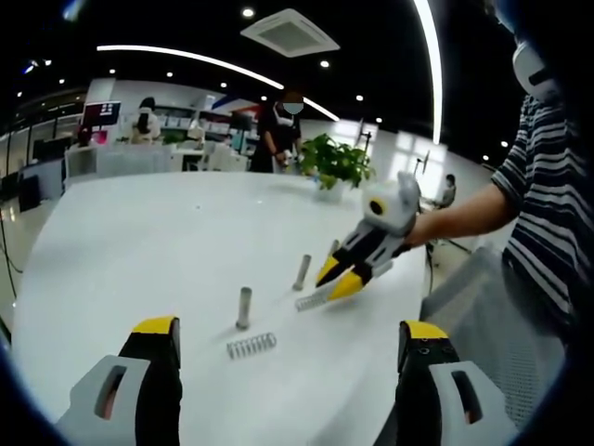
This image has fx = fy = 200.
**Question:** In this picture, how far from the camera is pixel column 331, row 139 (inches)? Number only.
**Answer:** 36.5

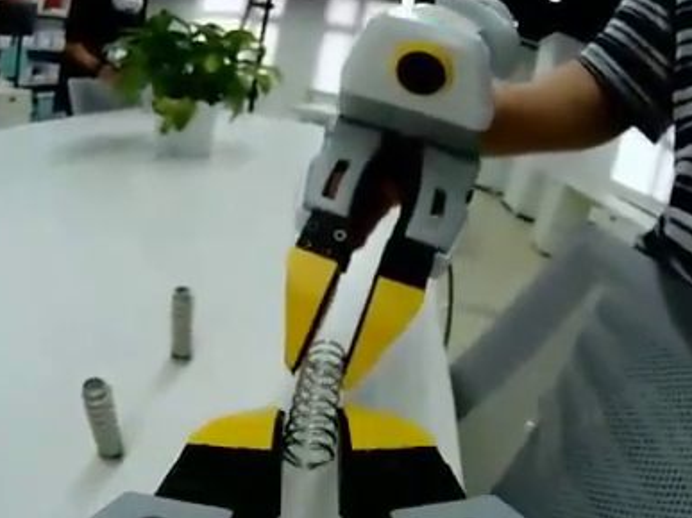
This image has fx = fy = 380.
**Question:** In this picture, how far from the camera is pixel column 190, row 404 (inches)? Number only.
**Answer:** 8.4

